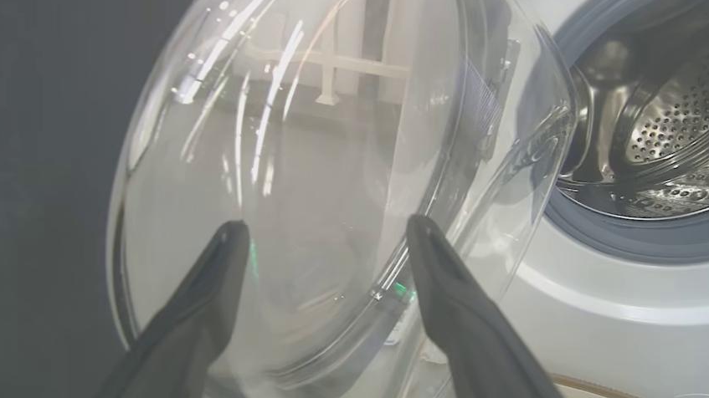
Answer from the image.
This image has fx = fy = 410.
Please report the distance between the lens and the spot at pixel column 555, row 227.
Approximately 50.1 cm
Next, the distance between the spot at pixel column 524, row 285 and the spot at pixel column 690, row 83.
Approximately 28.5 cm
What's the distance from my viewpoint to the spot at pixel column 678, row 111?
Approximately 41.6 cm
